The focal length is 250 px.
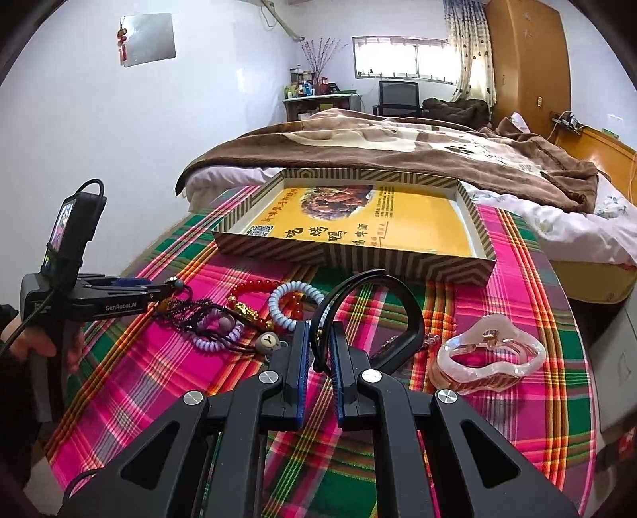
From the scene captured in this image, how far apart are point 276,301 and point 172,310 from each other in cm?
11.9

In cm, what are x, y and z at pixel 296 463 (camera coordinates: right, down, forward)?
(-1.3, 12.4, 11.9)

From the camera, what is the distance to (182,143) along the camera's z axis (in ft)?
4.147

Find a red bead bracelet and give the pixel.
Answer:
(255, 289)

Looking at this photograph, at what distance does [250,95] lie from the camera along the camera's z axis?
169.8 cm

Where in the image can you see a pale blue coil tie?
(295,303)

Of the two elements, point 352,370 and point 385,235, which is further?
point 385,235

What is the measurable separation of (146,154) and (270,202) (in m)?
1.234

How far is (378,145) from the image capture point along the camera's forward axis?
84.5cm

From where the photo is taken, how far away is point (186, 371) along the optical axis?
0.176 m

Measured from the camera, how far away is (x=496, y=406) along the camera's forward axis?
122mm

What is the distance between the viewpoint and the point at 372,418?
6.2 cm

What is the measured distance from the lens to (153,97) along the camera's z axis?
3.064 ft

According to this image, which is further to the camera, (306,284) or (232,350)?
(306,284)

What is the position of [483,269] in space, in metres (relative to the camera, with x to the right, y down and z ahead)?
(0.164, 0.002, 0.201)

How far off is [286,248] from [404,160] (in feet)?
2.039

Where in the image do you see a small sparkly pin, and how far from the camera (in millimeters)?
(430, 340), 172 millimeters

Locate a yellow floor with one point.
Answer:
(418, 222)

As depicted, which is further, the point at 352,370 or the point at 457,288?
the point at 457,288

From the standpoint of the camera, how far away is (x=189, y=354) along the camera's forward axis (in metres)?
0.190

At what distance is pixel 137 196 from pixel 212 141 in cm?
70.8

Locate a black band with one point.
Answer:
(414, 315)
